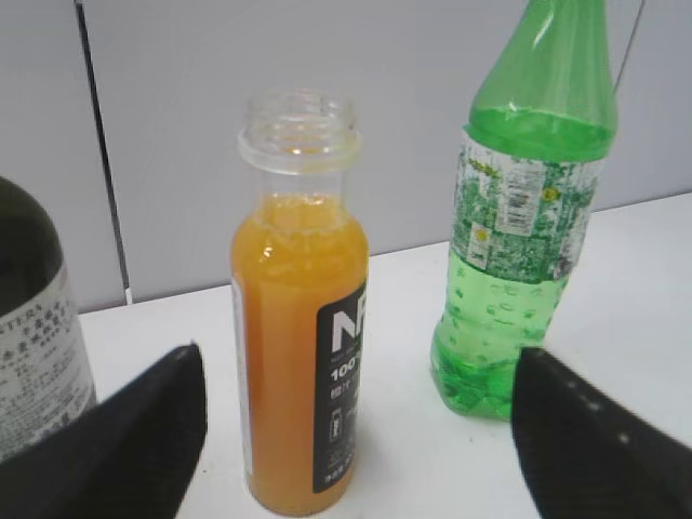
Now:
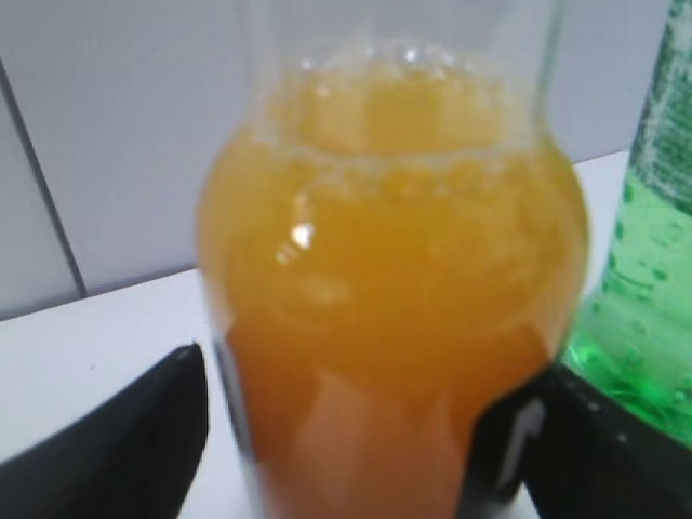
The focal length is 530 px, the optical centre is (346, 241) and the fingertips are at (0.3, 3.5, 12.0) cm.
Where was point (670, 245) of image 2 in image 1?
[461, 278]
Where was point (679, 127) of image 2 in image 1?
[459, 221]
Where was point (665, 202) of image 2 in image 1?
[457, 257]
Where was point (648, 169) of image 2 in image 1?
[452, 242]
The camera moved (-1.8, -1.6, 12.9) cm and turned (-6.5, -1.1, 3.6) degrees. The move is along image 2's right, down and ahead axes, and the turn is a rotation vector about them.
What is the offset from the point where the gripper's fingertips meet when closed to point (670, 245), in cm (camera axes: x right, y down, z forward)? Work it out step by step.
Match in image 1: (461, 278)
Lens distortion: small
Without the rotation = (461, 278) rotated by (6.5, 1.1, -3.6) degrees = (472, 210)
Parallax in x = 472 - 670 = -198 px
Pixels from centre = 472 - 346 = 126 px
Depth = (focal length * move right - pixels from centre * move ahead) / parallax = (530 * (-1.8) - 126 * 12.9) / (-198) = (-954 - 1625.4) / (-198) = -2579.4 / (-198) = 13.0 cm
Right of the camera = (x - centre x) * depth / focal length = (670 - 346) * 13.0 / 530 = 7.9 cm
Down from the camera = (y - centre y) * depth / focal length = (245 - 241) * 13.0 / 530 = 0.1 cm
From the fingertips = (right, down, depth) - fingertips = (7.9, 0.1, 13.0) - (0.3, 3.5, 12.0) = (7.6, -3.4, 1.0) cm
Would the fingertips close on that exact spot? no
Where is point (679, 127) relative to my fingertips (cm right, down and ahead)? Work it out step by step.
Match in image 1: (459, 221)
Lens distortion: small
Without the rotation = (459, 221) rotated by (6.5, 1.1, -3.6) degrees = (468, 153)
Parallax in x = 468 - 679 = -211 px
Pixels from centre = 468 - 346 = 122 px
Depth = (focal length * move right - pixels from centre * move ahead) / parallax = (530 * (-1.8) - 122 * 12.9) / (-211) = (-954 - 1573.8) / (-211) = -2527.8 / (-211) = 12.0 cm
Right of the camera = (x - centre x) * depth / focal length = (679 - 346) * 12.0 / 530 = 7.5 cm
Down from the camera = (y - centre y) * depth / focal length = (127 - 241) * 12.0 / 530 = -2.6 cm
From the fingertips = (right, down, depth) - fingertips = (7.5, -2.6, 12.0) - (0.3, 3.5, 12.0) = (7.2, -6.1, 0.0) cm
Would the fingertips close on that exact spot? no
